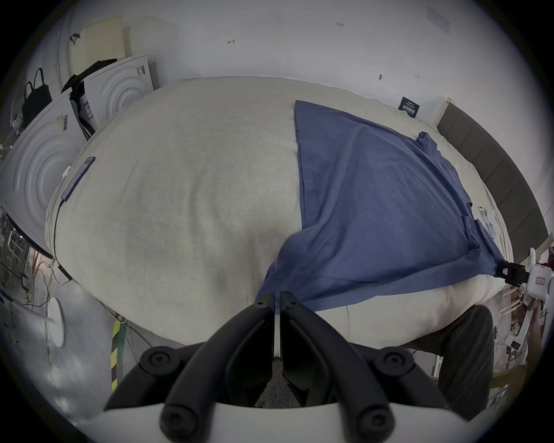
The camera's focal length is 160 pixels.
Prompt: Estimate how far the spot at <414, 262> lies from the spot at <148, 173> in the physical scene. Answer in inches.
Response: 18.6 inches

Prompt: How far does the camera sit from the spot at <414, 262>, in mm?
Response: 192 millimetres

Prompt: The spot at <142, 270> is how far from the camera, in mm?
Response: 153 millimetres

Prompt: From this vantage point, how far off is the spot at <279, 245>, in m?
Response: 0.184 metres

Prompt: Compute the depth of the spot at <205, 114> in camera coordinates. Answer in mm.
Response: 345 millimetres

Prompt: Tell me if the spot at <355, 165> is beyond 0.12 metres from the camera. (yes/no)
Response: Yes

